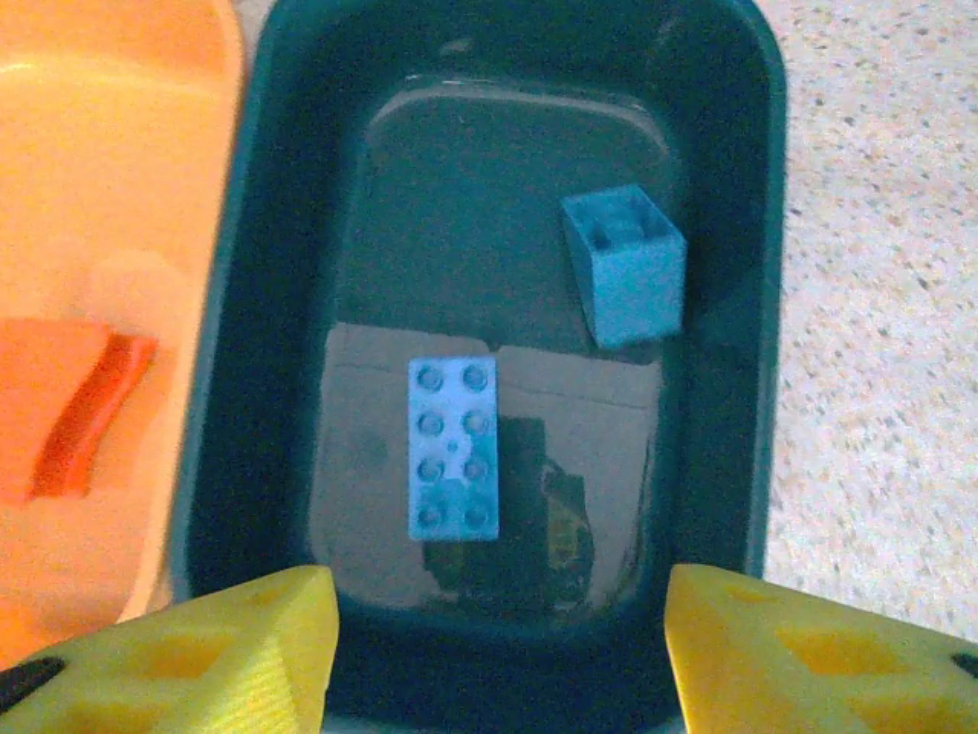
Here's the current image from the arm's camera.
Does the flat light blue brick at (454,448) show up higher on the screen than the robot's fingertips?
Yes
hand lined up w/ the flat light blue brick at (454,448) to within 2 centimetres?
No
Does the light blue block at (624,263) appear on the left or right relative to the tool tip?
Right
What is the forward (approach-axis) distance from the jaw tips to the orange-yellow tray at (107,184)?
18.5 centimetres
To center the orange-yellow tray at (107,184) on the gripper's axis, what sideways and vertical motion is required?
Left: 16.1 centimetres, up: 3.4 centimetres
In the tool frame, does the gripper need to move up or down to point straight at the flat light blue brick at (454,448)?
Down
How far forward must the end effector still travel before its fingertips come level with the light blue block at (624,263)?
13.2 centimetres
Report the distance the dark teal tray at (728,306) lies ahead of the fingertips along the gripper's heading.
11.3 centimetres
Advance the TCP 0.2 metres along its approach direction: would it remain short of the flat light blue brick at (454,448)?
No
